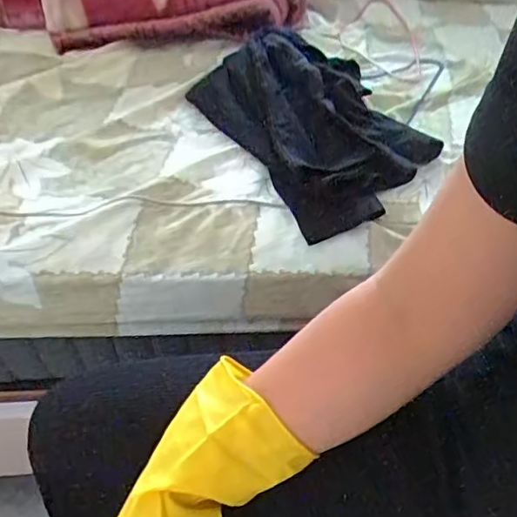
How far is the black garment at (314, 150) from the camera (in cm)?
80.2
